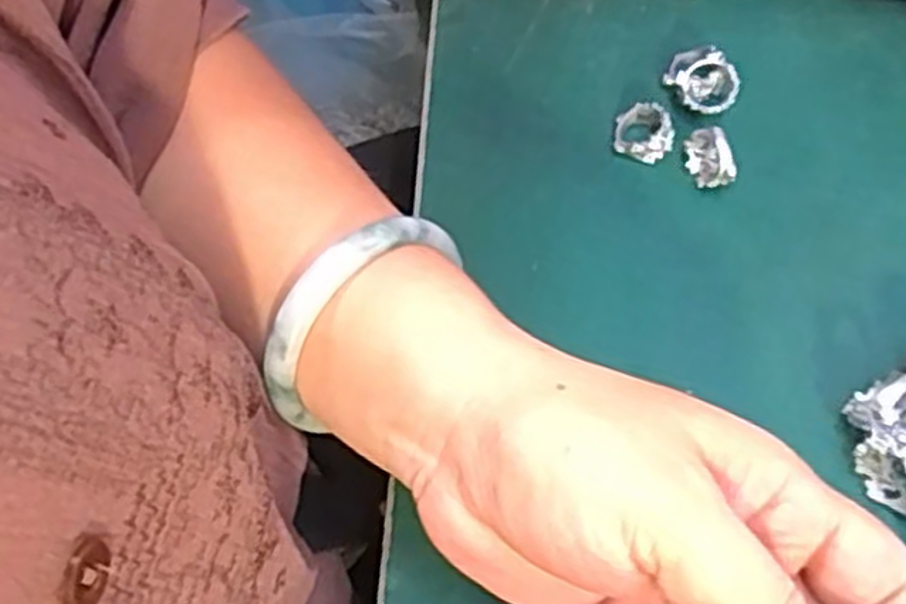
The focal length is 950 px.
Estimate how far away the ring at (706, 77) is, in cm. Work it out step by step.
Endpoints: (661, 81), (741, 81)
Physical size ~ 3.1 cm
Size in pixels = 741 - 661 = 80 px
Depth = focal length * physical size / size in pixels = 950 * 3.1 / 80 = 36.8 cm
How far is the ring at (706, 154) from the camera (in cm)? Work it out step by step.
Endpoints: (709, 125), (709, 190)
Physical size ~ 2.4 cm
Size in pixels = 190 - 125 = 65 px
Depth = focal length * physical size / size in pixels = 950 * 2.4 / 65 = 35.1 cm
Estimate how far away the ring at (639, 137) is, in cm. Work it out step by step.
Endpoints: (611, 133), (675, 133)
Physical size ~ 2.4 cm
Size in pixels = 675 - 611 = 64 px
Depth = focal length * physical size / size in pixels = 950 * 2.4 / 64 = 35.6 cm
